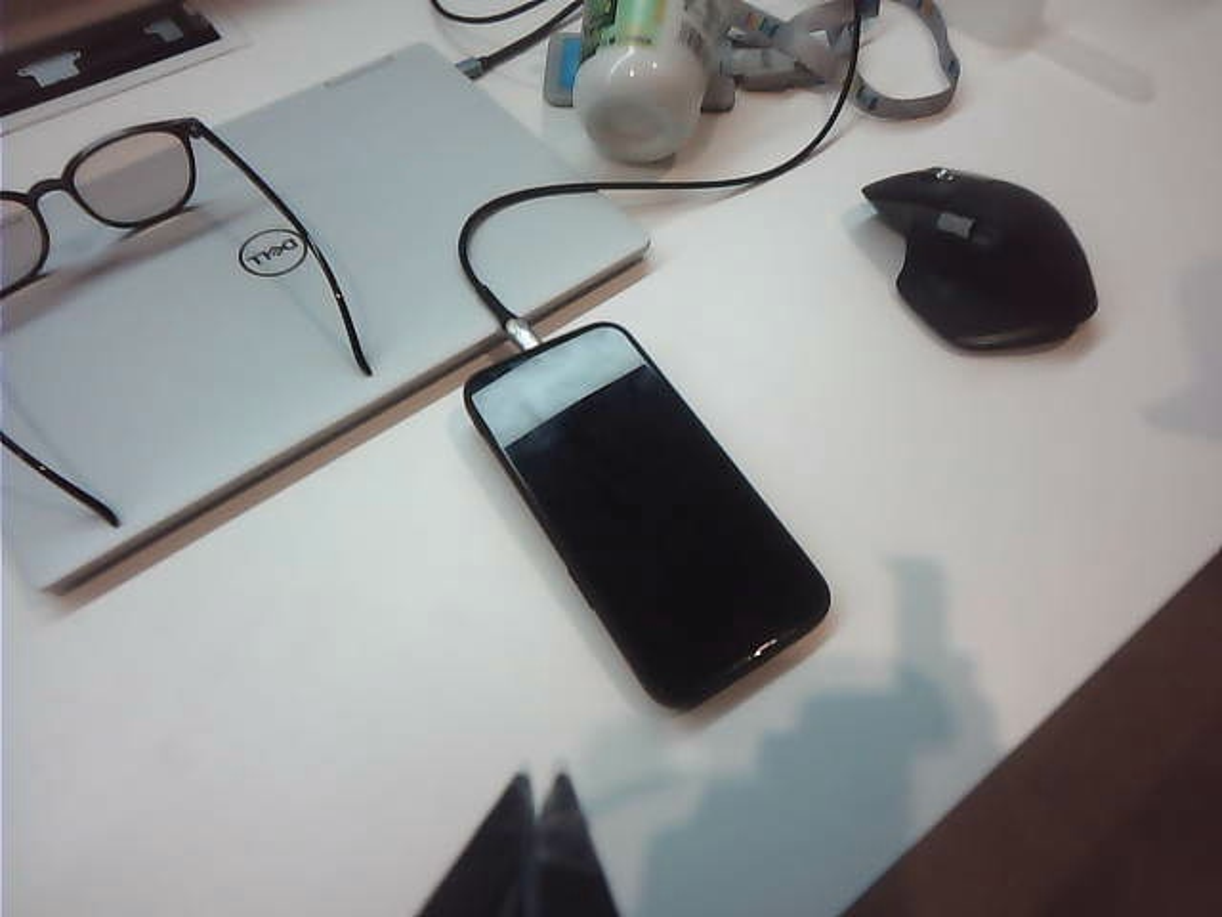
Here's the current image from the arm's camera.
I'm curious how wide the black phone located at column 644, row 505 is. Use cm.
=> 8.1
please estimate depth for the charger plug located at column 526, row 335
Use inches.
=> 15.1
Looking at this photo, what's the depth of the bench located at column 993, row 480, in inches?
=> 14.5
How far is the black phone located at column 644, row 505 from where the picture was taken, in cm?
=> 34.2
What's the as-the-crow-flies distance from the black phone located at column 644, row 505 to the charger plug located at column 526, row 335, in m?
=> 0.099
